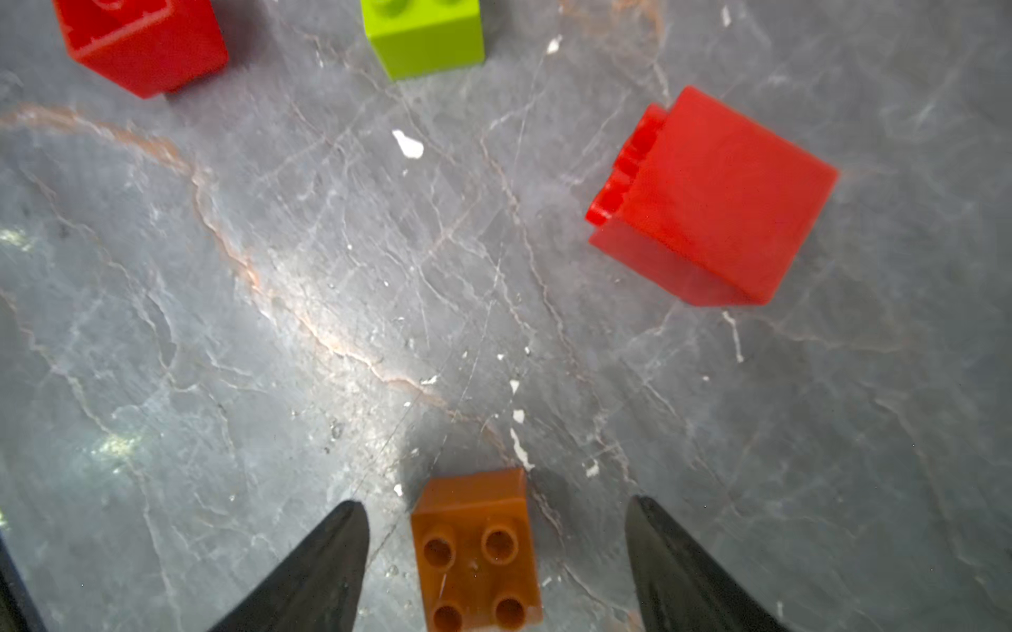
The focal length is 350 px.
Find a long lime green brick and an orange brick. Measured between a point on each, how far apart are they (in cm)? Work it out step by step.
Long lime green brick: at (423, 36), depth ≈ 9.9 cm
Orange brick: at (469, 519), depth ≈ 9.4 cm
Difference in the image plane ≈ 12.4 cm
Depth difference = 9.9 − 9.4 = 0.5 cm
Distance = √(difference in the image plane² + depth difference²) = √(12.4² + 0.5²) = 12.4 cm
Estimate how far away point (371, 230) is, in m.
0.115
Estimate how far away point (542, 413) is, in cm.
11.2
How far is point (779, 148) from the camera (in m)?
0.078
